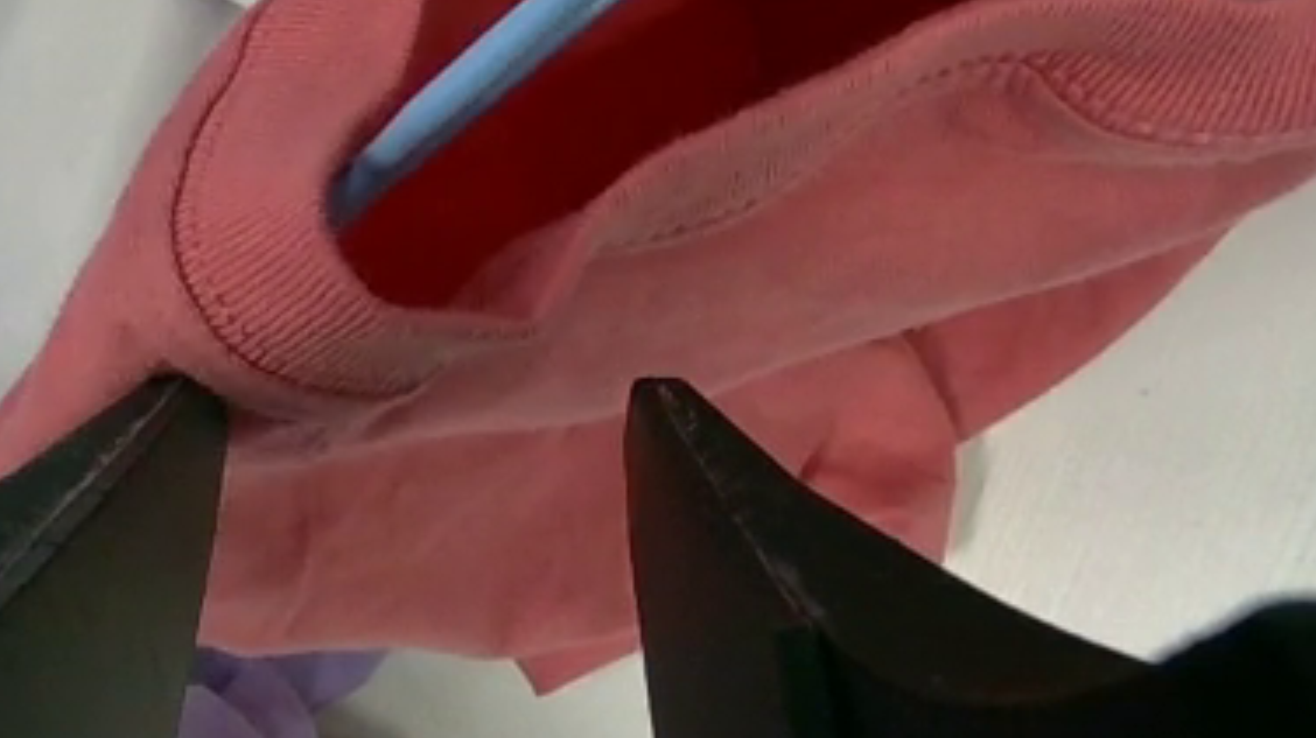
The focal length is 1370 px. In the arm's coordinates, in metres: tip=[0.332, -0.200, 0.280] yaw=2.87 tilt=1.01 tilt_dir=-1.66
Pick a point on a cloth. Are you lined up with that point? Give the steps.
Cloth: at (887, 155)
Spot straight below the gripper: (414, 403)
Error right in the image ≈ 0.050 m
Error up in the image ≈ 0.028 m
Image right, in the arm's axes = (cos(yaw), sin(yaw)) = (cos(2.87), sin(2.87)) = (-0.963, 0.268)
Image up, in the arm's axes = (-sin(yaw), cos(yaw)) = (-0.268, -0.963)
Move = error right × image right + error up × image up = 0.050 × (-0.963, 0.268) + 0.028 × (-0.268, -0.963) = (-0.056, -0.014) m
Target = tip + move = (0.332, -0.200) + (-0.056, -0.014) = (0.276, -0.214) m
Length of the move = √((-0.056)² + (-0.014)²) = 0.058 m
Lined up (within 0.02 m)? 0.058 ≥ 0.02, so no
